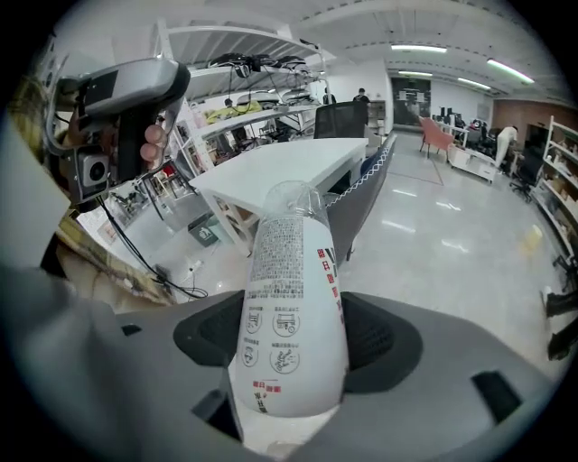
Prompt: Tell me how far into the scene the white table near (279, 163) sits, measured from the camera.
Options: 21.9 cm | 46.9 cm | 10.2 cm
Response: 46.9 cm

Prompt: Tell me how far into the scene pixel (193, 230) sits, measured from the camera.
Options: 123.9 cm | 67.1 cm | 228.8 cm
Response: 123.9 cm

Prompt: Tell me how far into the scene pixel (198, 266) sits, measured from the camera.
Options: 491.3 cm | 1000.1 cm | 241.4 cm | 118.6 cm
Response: 118.6 cm

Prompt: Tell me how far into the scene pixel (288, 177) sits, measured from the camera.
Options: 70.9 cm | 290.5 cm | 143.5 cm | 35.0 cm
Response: 35.0 cm

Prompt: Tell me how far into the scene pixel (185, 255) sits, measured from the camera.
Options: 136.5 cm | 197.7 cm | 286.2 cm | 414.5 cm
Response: 136.5 cm

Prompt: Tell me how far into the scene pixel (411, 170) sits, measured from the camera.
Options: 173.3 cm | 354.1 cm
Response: 173.3 cm

